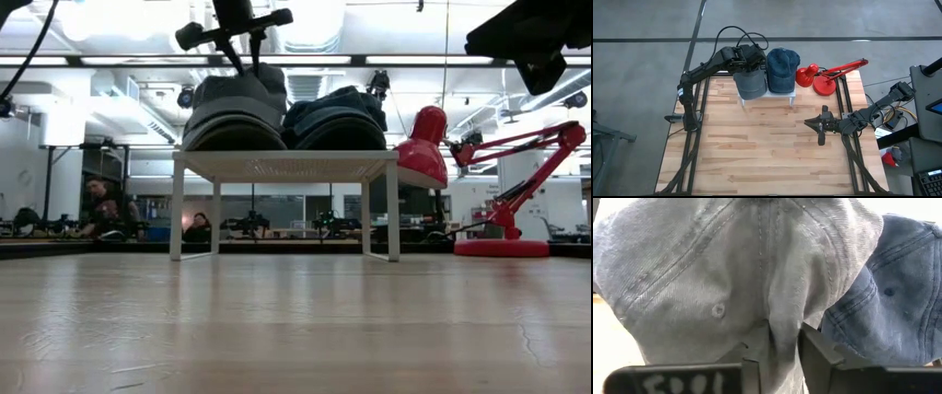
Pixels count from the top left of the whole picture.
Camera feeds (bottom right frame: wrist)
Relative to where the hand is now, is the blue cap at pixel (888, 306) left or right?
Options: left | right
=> right
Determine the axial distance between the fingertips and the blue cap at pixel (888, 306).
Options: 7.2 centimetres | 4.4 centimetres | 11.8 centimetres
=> 7.2 centimetres
